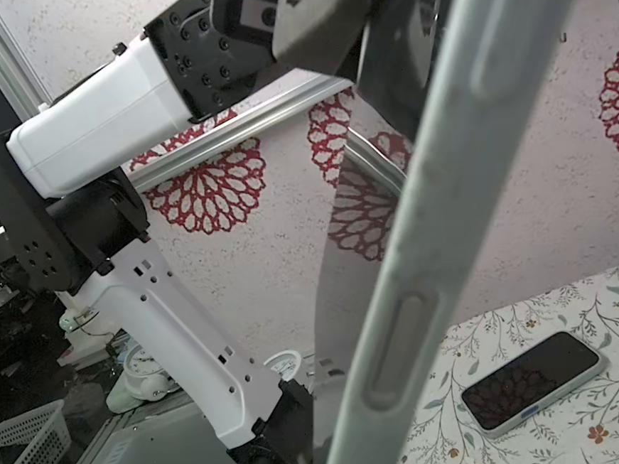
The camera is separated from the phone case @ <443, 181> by 50 millimeters.
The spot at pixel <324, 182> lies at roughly 712 millimeters from the camera.
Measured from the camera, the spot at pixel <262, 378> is 450 millimeters away.
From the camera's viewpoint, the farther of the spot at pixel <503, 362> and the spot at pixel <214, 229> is the spot at pixel <214, 229>.
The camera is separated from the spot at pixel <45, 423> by 1292 millimeters.
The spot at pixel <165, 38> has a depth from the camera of 280 millimeters.
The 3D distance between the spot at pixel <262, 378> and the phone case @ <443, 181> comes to 425 millimeters.
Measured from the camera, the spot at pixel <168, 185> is 757 millimeters away.
